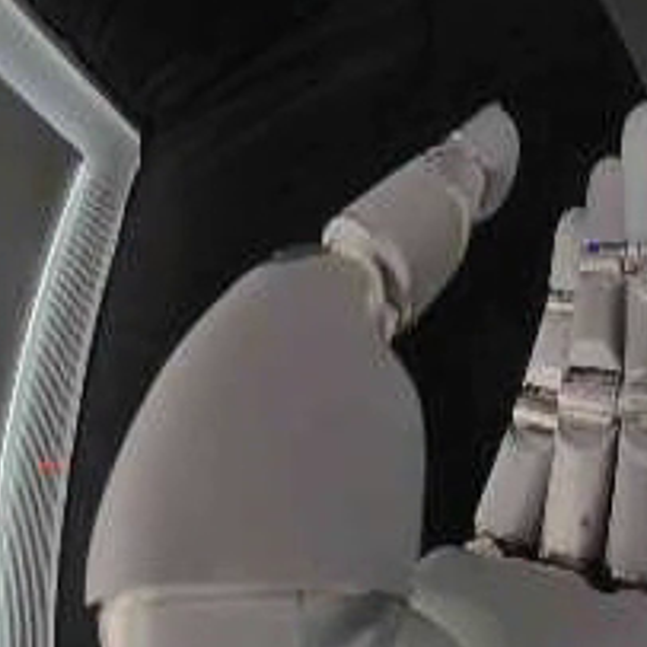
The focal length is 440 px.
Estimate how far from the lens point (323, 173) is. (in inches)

37.8in

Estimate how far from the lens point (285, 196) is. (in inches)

40.3in

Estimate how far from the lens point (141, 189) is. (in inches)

62.3in

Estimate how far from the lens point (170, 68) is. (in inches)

56.1in

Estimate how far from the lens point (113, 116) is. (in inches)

62.4in

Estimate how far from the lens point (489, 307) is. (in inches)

25.7in

